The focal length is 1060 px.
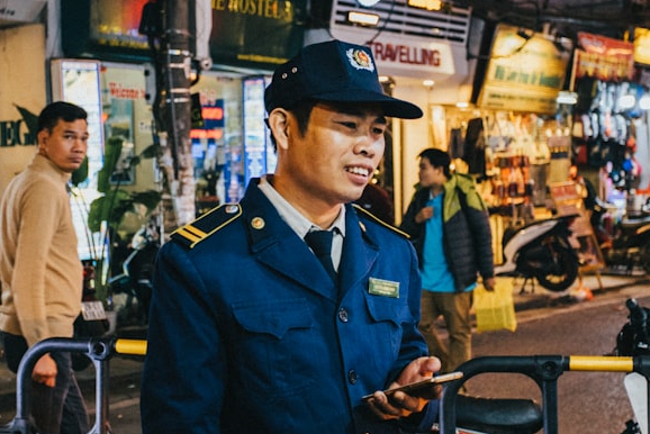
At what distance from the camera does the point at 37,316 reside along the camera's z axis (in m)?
5.05

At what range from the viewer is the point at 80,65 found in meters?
12.7

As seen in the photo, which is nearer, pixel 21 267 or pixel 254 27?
pixel 21 267

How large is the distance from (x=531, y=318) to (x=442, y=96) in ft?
19.8

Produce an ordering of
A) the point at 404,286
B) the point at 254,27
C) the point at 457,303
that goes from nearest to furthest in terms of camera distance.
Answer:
the point at 404,286 < the point at 457,303 < the point at 254,27

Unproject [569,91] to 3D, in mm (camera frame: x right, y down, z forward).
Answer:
(4736, -2436, 20988)

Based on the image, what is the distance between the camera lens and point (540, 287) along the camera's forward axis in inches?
686

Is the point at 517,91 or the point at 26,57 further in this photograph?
the point at 517,91

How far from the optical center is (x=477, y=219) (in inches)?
357

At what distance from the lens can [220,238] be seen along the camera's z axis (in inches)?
103

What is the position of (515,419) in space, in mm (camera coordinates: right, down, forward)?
(853, 911, 4837)

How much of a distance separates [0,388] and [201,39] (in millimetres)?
6092

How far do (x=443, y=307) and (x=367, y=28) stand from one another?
8.08 metres

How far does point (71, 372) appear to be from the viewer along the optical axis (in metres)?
5.29

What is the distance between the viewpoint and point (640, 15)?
2239cm

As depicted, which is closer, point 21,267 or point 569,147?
point 21,267

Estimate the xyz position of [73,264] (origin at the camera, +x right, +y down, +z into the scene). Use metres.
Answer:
(-1.27, 0.24, 5.32)

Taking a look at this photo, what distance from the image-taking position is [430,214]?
921 centimetres

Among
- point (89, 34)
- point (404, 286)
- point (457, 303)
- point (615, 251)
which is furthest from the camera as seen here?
point (615, 251)

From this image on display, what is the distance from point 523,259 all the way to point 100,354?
39.5 feet

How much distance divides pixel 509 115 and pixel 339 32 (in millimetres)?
5266

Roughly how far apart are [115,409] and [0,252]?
394 centimetres

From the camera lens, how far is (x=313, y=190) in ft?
8.95
